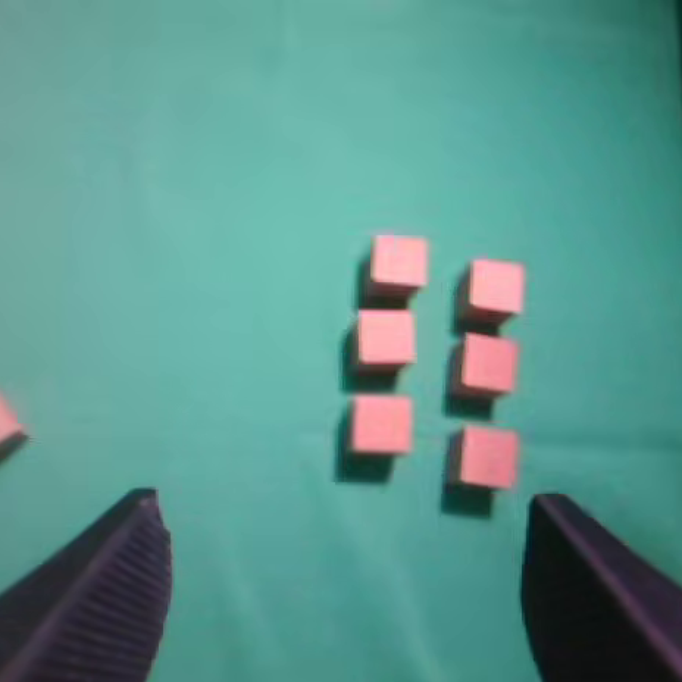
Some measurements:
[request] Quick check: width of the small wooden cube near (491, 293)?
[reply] 3.7 centimeters
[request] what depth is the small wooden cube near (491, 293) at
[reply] 42.3 centimeters
